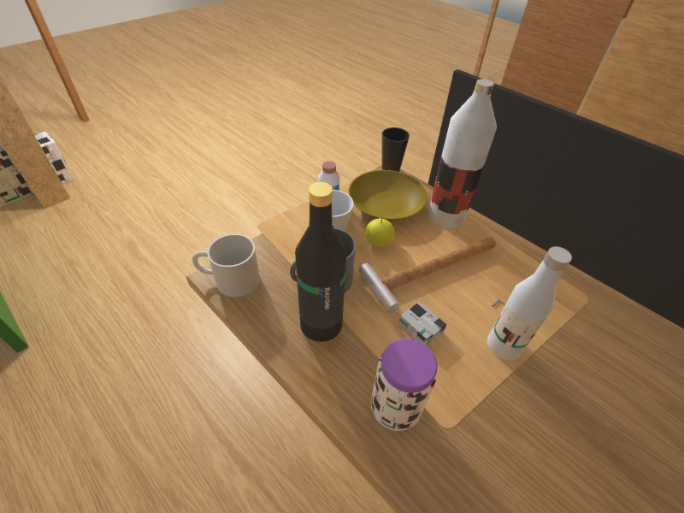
At what distance from the camera does pixel x=242, y=272 appear? Reply in plain English.
The z-distance from the camera to pixel x=242, y=272 is 0.73 m.
Measure the hammer at x=417, y=272 to pixel x=253, y=364, straight line. Reply in plain English.
The hammer at x=417, y=272 and pixel x=253, y=364 are 1.03 m apart.
depth check: the hammer at x=417, y=272 vs the bowl at x=387, y=194, which is farther
Reply in plain English.
Out of the hammer at x=417, y=272 and the bowl at x=387, y=194, the one further from the camera is the bowl.
I want to know how far the bottle at x=527, y=307 is from the camera. Reply in plain English.
Along the camera's viewing axis, the bottle at x=527, y=307 is 0.60 m out.
